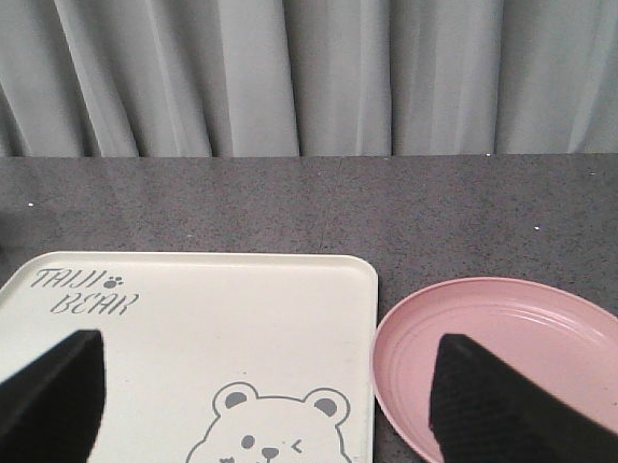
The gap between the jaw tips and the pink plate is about 37.9 cm.
